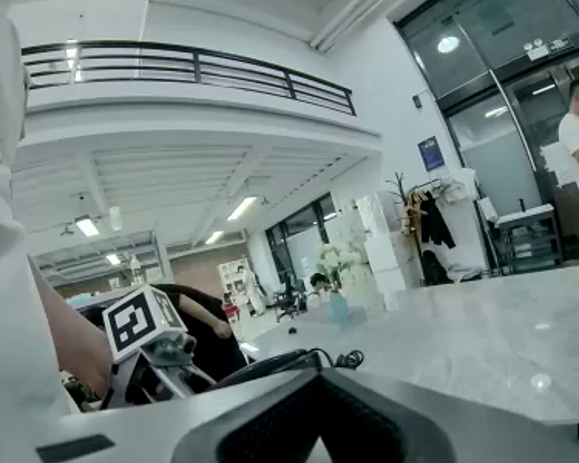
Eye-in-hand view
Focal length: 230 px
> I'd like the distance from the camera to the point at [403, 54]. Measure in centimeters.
About 253 cm.
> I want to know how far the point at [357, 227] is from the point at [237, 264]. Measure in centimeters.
I'd say 217 cm.
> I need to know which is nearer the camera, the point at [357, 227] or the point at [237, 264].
The point at [357, 227] is closer to the camera.
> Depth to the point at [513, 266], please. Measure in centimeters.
That's 197 cm.
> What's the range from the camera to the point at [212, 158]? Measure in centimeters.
I'd estimate 258 cm.
